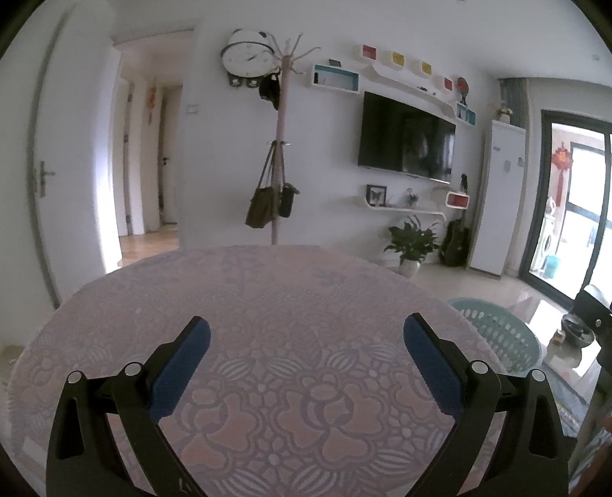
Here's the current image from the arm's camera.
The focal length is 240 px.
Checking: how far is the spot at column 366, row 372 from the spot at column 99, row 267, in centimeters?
Looks like 204.9 cm.

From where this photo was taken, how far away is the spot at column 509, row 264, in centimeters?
209.8 cm from the camera.

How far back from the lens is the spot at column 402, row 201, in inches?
I'd say 78.3 in.

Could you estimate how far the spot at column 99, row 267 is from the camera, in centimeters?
137.6 cm.

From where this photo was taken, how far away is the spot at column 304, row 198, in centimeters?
About 175.9 cm from the camera.

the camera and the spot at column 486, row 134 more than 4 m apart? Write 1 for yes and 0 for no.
0

